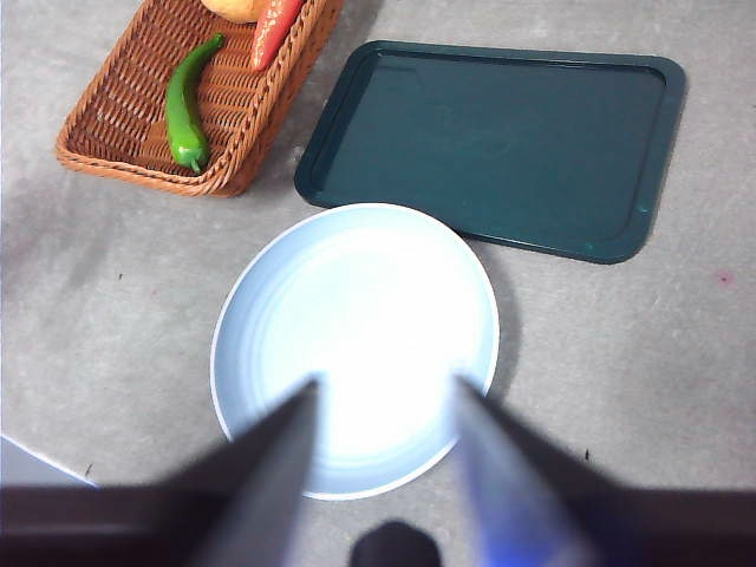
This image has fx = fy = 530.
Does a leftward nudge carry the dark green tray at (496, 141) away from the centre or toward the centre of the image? toward the centre
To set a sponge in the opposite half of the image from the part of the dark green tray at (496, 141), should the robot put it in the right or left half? left
